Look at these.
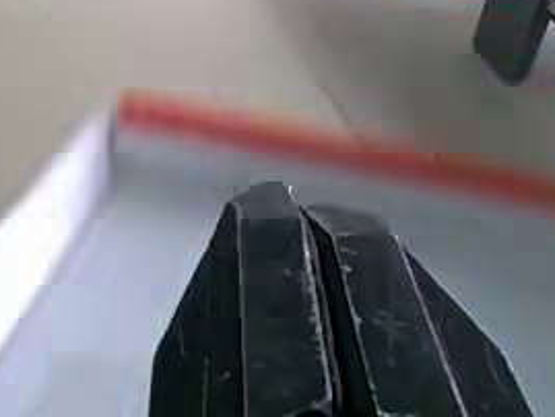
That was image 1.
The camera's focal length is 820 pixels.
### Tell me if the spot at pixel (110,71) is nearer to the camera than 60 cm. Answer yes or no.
yes

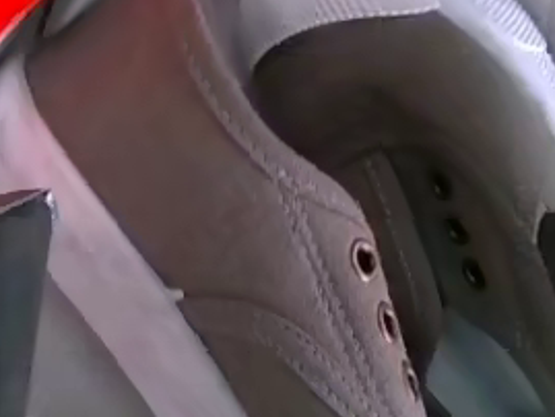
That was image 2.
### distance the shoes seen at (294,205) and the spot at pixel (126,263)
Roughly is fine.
3 cm

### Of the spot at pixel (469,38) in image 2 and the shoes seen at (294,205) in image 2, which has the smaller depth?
the shoes seen at (294,205) in image 2

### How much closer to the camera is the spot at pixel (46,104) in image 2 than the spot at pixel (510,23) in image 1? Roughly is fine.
27 cm

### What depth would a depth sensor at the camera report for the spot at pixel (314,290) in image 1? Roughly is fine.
7 cm

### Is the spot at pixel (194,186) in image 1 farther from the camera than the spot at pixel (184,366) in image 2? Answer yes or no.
yes

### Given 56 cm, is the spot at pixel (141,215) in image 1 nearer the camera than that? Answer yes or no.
yes

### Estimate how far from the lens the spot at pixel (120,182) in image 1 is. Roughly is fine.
32 cm

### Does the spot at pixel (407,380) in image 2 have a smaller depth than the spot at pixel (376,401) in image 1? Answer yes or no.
no

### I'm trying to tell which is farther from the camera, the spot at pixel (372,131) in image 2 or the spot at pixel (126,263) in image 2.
the spot at pixel (372,131) in image 2

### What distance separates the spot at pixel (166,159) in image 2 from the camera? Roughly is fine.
13 cm

